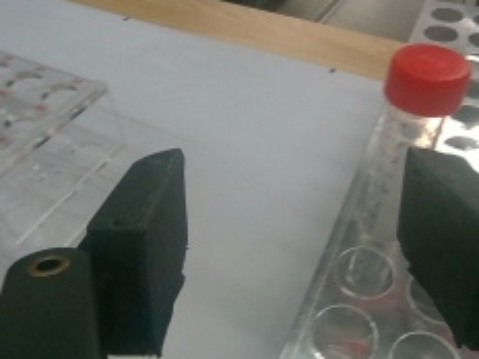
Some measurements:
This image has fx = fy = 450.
Prompt: For the red-capped tube to come early in a sideways sweep across the picture, which side should the sweep start on, left or right?
(A) left
(B) right
Response: (B)

Prompt: As a diptych made by cutting this image in two, which panel omits the red-capped tube, right or left?
(A) left
(B) right
Response: (A)

